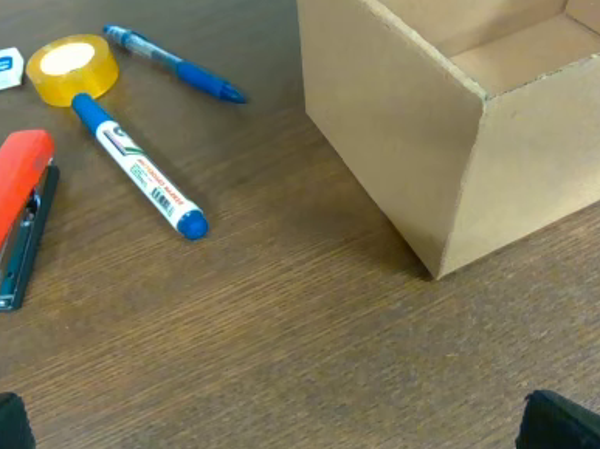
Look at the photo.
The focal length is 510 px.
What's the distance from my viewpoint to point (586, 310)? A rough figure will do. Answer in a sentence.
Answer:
The z-distance from the camera to point (586, 310) is 217 millimeters.
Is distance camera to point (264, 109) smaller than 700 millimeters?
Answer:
yes
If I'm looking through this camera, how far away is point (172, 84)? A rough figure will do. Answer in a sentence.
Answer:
The distance from the camera to point (172, 84) is 332 millimeters.
